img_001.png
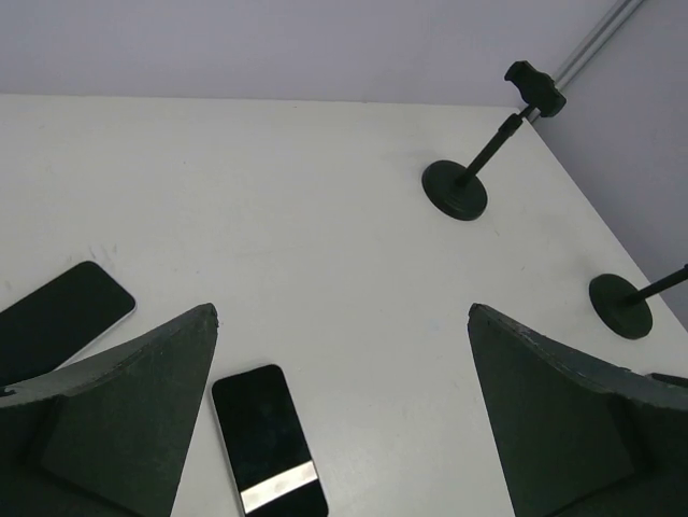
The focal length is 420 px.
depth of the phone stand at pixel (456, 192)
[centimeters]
65.1
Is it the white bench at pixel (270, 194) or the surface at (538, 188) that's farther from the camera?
surface at (538, 188)
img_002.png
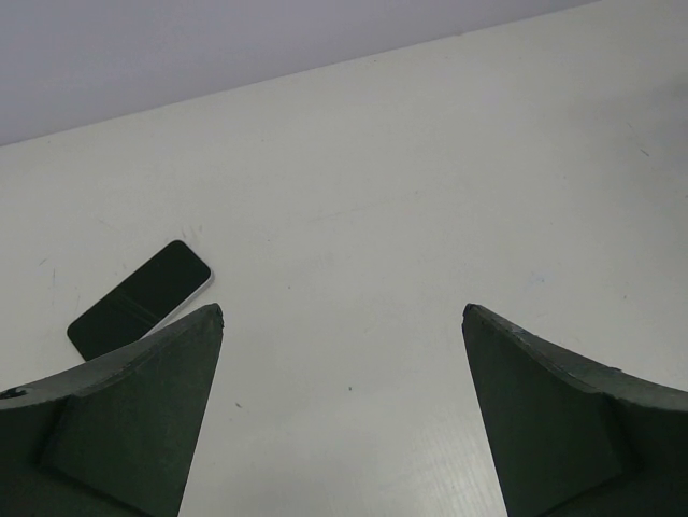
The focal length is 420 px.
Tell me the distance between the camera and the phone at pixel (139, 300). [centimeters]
42.9
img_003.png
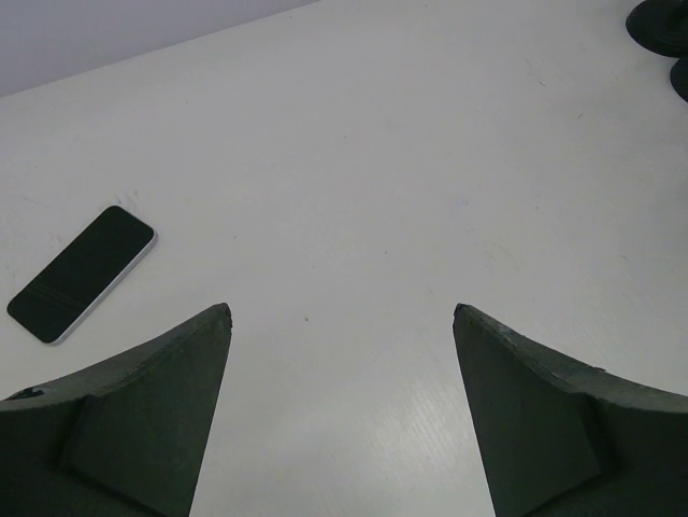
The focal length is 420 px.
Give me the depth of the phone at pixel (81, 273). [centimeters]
41.8
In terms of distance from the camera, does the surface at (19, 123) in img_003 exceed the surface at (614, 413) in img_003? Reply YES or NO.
YES
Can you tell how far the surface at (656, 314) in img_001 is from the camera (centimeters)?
70.4
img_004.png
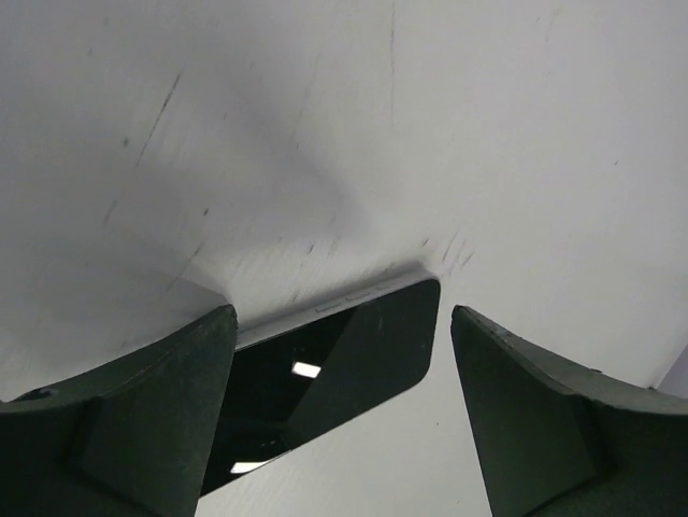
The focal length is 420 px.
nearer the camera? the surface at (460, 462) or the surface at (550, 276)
surface at (550, 276)
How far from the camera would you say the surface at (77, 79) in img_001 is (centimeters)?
48.4
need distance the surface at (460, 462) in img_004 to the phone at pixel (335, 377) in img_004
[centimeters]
22.6
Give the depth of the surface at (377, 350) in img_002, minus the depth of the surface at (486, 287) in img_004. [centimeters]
14.8
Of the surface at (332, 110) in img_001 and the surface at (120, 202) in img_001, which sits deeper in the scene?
surface at (332, 110) in img_001
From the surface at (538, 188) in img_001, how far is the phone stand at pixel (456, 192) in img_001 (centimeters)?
21.8
